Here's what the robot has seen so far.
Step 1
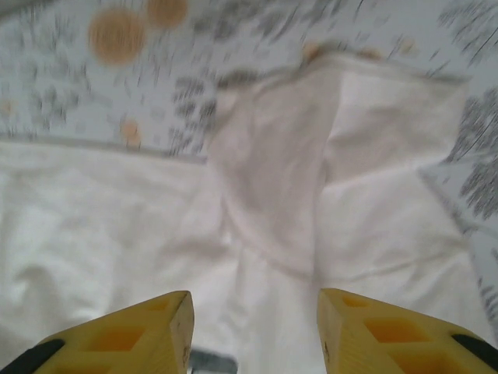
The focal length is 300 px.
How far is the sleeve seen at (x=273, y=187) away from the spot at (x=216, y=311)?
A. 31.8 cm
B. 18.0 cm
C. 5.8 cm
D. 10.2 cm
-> D
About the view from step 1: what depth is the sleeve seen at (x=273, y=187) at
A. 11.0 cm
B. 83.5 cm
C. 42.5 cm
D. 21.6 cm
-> D
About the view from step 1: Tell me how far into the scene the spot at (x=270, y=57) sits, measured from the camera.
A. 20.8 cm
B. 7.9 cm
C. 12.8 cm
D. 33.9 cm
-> A
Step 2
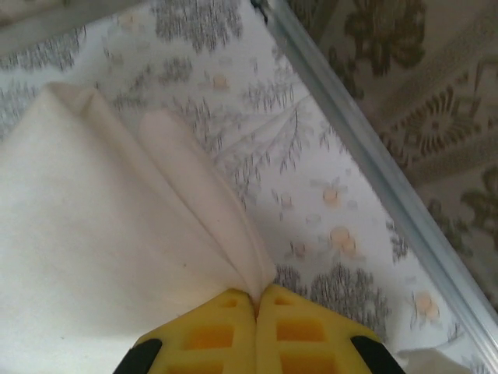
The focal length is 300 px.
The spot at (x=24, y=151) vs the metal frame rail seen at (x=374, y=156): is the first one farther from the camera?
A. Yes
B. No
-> B
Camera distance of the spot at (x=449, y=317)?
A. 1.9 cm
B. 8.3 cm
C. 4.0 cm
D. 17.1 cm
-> D
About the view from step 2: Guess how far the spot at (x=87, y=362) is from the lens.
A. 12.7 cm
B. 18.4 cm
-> A
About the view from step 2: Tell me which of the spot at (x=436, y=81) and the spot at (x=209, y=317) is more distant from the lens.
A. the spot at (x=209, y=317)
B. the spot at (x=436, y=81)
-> B
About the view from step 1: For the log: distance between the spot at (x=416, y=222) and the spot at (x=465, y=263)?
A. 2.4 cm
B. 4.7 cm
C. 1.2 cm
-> B
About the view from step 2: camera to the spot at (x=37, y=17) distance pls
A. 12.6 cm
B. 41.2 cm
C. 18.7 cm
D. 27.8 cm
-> C
